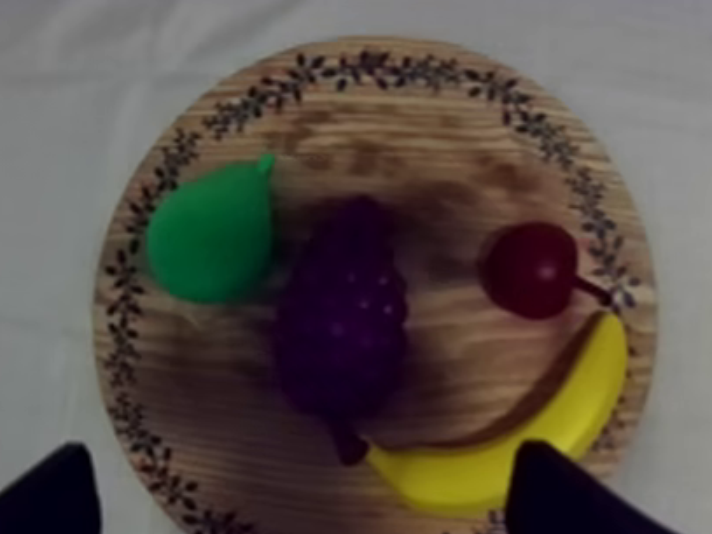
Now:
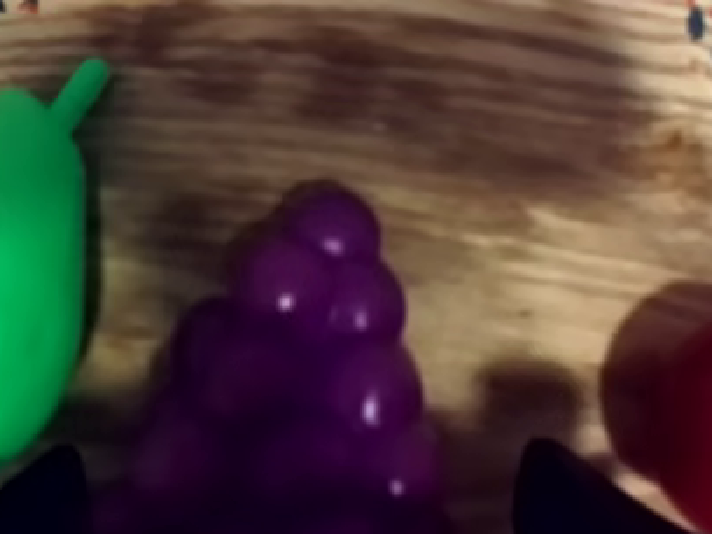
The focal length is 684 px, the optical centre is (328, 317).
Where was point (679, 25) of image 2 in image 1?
[499, 120]
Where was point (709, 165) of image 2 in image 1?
[517, 175]
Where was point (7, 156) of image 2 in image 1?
[248, 183]
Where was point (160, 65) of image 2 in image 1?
[293, 155]
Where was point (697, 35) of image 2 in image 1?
[507, 123]
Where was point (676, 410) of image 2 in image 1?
[492, 260]
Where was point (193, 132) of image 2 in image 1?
[309, 180]
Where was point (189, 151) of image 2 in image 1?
[308, 188]
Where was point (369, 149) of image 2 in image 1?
[376, 183]
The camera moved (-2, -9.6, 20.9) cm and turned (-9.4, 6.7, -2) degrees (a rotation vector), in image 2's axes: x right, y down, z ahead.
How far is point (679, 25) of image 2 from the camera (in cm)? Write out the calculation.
In image 1: (499, 120)
Lens distortion: too large to triangulate
Estimated depth ~ 12.4 cm
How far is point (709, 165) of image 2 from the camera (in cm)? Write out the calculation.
In image 1: (517, 175)
Lens distortion: too large to triangulate
Estimated depth ~ 13.0 cm
